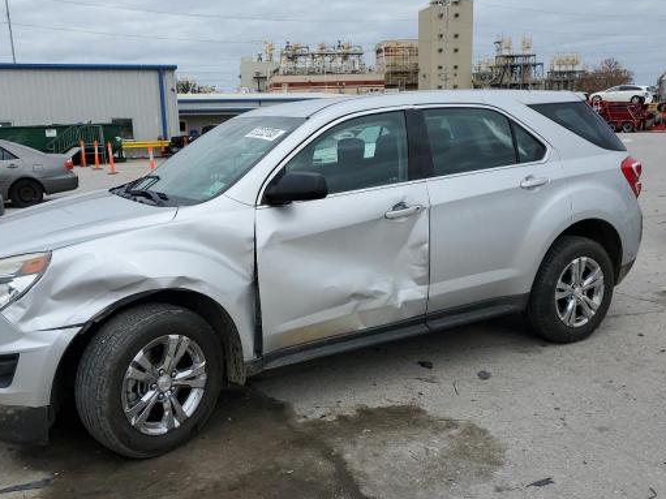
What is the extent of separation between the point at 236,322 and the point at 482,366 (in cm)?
188

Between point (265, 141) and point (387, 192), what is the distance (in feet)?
2.48

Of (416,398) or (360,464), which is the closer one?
(360,464)

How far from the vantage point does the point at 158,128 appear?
3351cm

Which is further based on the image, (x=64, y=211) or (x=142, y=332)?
(x=64, y=211)

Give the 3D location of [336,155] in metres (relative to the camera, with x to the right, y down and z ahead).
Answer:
(0.02, -0.53, 3.96)

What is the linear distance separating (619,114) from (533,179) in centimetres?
3625

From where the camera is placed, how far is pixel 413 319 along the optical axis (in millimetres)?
4181

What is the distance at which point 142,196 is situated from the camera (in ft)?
13.1

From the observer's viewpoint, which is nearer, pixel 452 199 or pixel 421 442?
pixel 421 442

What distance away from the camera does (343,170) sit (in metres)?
3.95

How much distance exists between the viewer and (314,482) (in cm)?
317

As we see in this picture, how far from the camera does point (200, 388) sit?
3.47m

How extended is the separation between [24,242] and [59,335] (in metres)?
0.52

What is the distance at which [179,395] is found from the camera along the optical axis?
136 inches

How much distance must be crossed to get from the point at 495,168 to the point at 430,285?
2.98 ft

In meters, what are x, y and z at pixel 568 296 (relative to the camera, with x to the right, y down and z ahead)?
(1.62, 0.33, 4.86)

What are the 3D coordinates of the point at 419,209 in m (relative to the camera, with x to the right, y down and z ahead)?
(0.50, -0.23, 4.07)

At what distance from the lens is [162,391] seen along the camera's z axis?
333cm

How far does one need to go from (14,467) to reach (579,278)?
146 inches

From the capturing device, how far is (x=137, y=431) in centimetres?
326
